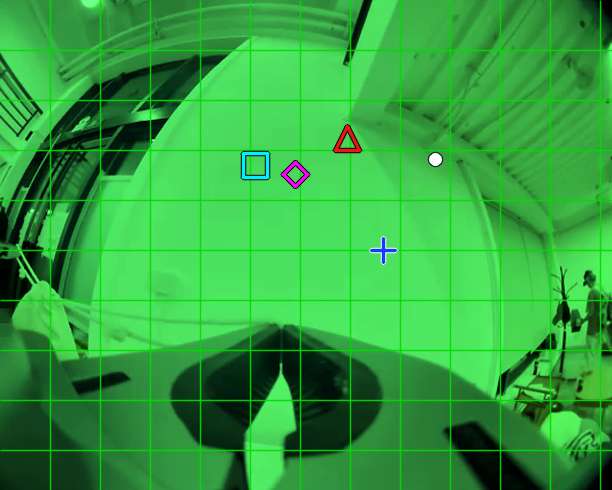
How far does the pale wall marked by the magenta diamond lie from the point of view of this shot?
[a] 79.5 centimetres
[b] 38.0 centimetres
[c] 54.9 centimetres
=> a
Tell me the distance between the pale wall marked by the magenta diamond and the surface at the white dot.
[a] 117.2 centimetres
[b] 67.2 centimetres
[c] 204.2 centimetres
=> a
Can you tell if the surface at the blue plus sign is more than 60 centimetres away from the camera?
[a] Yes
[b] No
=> a
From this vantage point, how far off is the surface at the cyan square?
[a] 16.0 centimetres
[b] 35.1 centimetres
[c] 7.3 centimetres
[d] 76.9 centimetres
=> d
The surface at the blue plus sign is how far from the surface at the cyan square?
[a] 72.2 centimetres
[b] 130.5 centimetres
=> a
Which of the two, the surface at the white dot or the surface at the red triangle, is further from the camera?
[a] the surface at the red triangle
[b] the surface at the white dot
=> b
